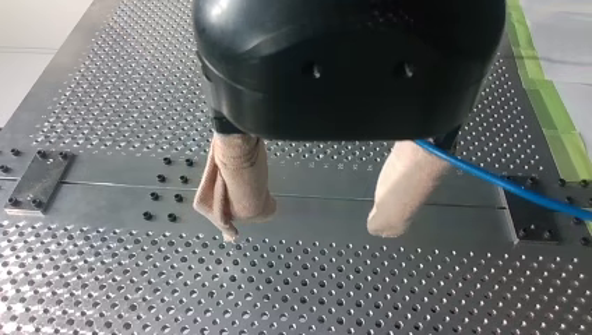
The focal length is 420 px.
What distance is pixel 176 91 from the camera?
675mm

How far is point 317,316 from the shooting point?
448 mm

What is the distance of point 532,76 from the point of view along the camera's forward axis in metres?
0.704

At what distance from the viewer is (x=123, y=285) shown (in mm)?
468

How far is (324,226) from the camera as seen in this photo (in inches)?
20.36

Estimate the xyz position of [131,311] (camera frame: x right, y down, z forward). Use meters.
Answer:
(-0.178, 0.139, 0.450)

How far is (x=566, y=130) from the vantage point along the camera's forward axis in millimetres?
624

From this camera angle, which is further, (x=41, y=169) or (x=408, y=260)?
(x=41, y=169)

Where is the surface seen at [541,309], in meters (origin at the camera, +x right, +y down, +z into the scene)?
(0.257, 0.138, 0.455)

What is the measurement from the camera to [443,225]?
1.707 ft

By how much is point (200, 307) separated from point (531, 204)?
41.9 centimetres

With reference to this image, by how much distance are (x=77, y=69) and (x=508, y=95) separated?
2.301 feet

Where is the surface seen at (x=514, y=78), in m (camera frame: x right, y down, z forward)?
(0.350, -0.167, 0.698)

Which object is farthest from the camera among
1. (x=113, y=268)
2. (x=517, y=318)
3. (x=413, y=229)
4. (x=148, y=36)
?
(x=148, y=36)

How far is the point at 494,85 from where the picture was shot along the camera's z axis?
2.256 feet

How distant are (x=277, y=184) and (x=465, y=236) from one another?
241 millimetres

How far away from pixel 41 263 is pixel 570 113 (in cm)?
75.1

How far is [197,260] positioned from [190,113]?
0.252m

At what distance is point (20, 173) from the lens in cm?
56.5

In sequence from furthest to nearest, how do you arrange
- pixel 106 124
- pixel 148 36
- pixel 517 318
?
1. pixel 148 36
2. pixel 106 124
3. pixel 517 318

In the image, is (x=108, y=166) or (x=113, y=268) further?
(x=108, y=166)

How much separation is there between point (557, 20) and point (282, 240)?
2.333 ft
